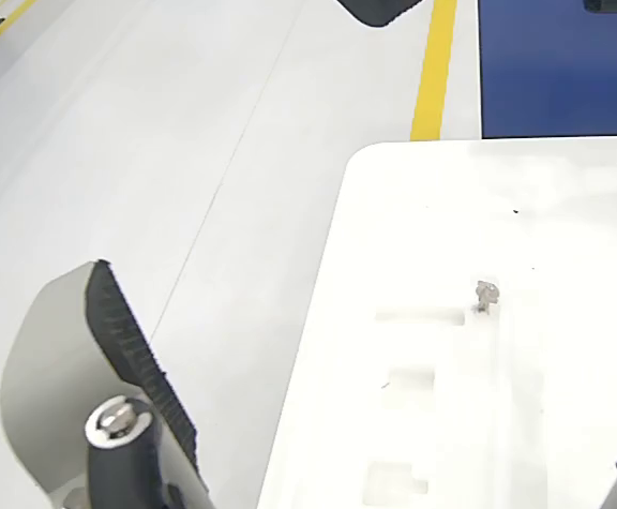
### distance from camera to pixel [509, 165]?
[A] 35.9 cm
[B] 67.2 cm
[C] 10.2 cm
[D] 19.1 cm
B

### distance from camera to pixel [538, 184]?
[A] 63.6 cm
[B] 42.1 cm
A

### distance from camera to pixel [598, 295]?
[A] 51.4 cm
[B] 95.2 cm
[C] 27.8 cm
A

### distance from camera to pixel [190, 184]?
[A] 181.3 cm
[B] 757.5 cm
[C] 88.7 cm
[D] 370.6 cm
A

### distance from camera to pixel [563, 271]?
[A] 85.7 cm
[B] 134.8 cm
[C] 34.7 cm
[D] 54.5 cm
D

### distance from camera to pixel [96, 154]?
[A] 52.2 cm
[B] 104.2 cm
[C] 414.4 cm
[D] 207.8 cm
D

